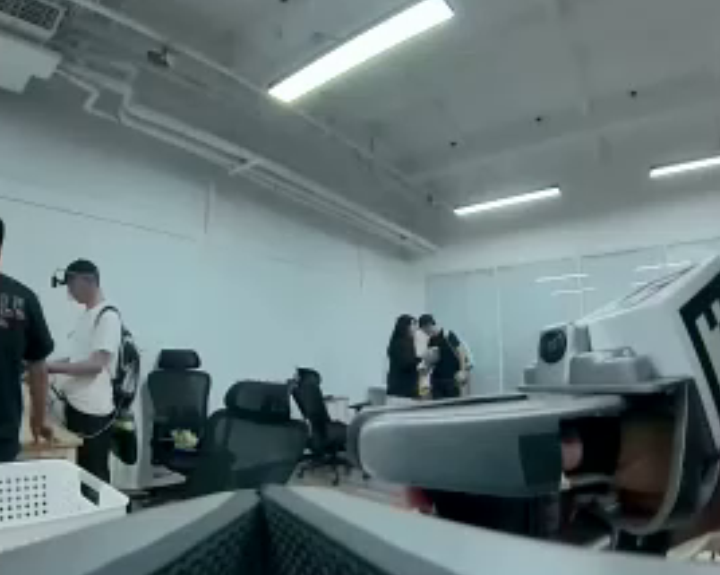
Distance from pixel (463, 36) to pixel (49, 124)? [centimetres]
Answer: 350 centimetres
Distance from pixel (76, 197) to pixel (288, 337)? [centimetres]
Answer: 251 centimetres
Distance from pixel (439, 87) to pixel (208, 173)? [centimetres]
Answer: 251 centimetres
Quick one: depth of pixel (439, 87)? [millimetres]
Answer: 4023 millimetres
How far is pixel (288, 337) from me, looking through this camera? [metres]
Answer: 4.25 metres
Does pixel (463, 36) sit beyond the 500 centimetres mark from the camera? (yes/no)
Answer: no
